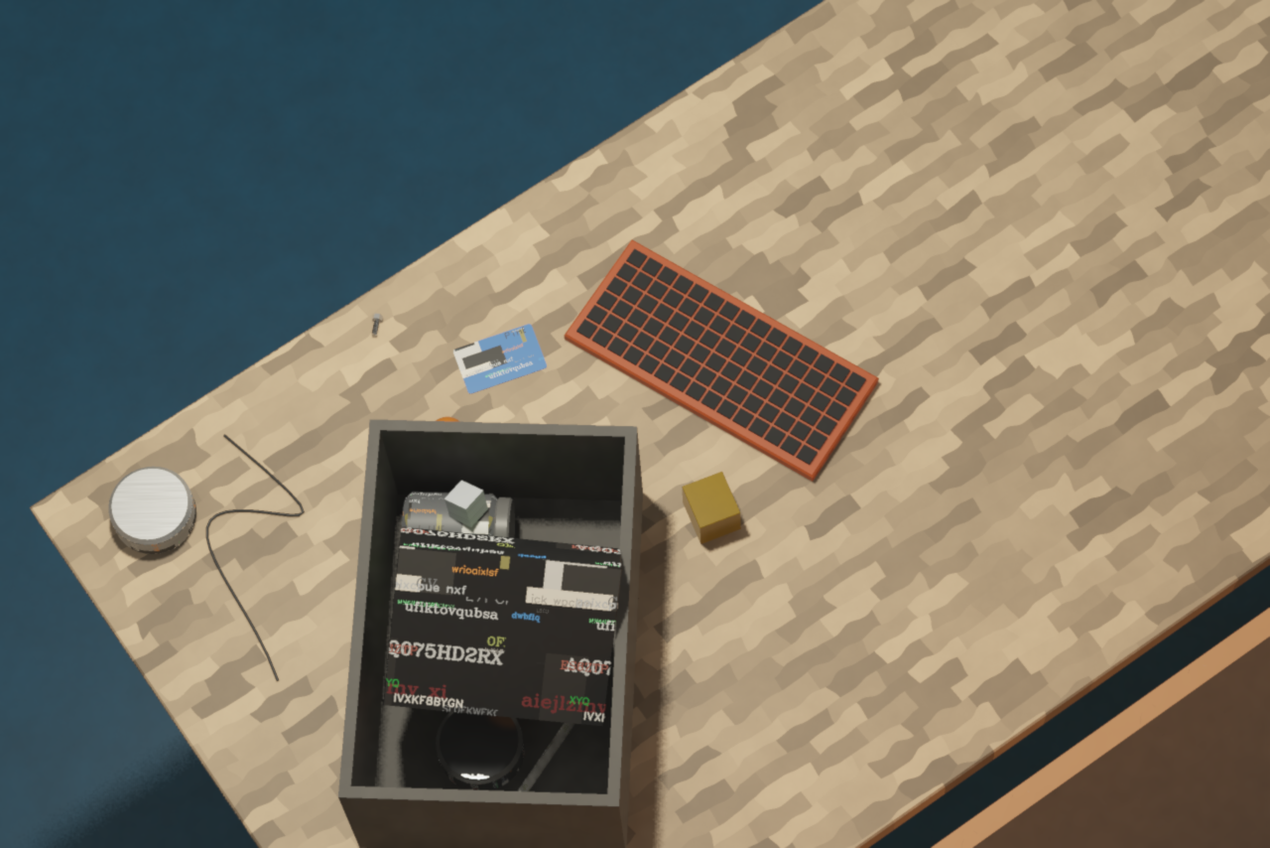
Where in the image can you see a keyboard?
[721, 359]

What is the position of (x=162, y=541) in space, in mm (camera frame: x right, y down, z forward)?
(-475, 118, 3210)

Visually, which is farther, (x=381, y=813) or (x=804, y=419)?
(x=804, y=419)

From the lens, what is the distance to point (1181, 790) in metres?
3.090

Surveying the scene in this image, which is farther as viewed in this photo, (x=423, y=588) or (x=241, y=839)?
(x=241, y=839)

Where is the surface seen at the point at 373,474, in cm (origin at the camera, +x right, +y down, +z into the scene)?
(-25.2, 4.8, 308.0)

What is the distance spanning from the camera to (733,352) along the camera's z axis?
3289mm

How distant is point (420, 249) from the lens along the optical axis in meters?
4.298

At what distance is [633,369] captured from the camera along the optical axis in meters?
3.285

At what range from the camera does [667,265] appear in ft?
10.926

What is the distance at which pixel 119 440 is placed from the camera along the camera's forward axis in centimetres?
420.4

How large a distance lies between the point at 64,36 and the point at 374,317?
1311 mm

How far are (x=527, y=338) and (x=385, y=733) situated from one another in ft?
1.469

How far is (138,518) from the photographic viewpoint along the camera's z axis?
3217mm

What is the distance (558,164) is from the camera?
434.1cm

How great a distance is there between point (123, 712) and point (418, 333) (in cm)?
96.0

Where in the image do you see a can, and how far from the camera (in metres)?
(152,509), 3.220 metres

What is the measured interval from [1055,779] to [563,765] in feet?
1.995

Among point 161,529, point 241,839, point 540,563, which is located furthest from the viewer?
point 241,839
